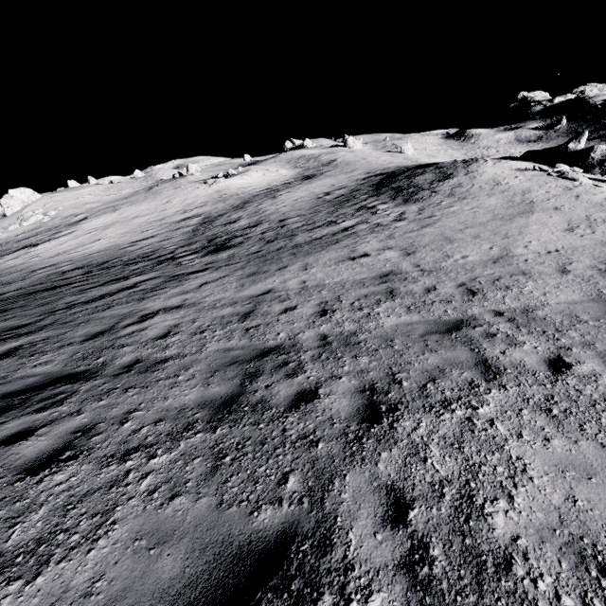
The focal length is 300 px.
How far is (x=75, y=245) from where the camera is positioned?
26.8 metres

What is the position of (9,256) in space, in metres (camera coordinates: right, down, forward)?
(-26.34, -4.21, 27.23)

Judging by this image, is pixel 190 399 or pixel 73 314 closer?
pixel 190 399

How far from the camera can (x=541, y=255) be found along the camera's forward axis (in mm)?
10367

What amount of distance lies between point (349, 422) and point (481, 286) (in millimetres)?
6736

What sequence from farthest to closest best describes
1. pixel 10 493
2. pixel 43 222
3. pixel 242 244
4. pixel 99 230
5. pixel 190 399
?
pixel 43 222, pixel 99 230, pixel 242 244, pixel 190 399, pixel 10 493

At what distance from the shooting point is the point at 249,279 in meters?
11.6

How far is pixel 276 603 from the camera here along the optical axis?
214cm

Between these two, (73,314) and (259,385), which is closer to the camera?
(259,385)

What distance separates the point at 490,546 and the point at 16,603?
3678 mm

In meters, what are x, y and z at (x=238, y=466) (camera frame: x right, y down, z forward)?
(-0.73, 1.84, 3.41)

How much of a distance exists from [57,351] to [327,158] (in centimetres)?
5742

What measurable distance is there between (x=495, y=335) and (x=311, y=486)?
488cm

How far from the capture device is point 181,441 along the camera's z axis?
3.92 metres

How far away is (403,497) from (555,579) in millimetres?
1108

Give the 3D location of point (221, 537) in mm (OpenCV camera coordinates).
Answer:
(-715, 2047, 2646)

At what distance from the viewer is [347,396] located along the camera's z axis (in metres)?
4.49

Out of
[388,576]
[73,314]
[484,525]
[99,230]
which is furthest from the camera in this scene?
[99,230]

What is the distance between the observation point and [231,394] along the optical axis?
4.90 m

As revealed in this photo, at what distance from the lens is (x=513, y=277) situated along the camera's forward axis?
29.0ft

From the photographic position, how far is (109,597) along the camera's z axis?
7.54 feet

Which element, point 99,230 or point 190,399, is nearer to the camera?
point 190,399

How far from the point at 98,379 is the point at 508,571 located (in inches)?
262
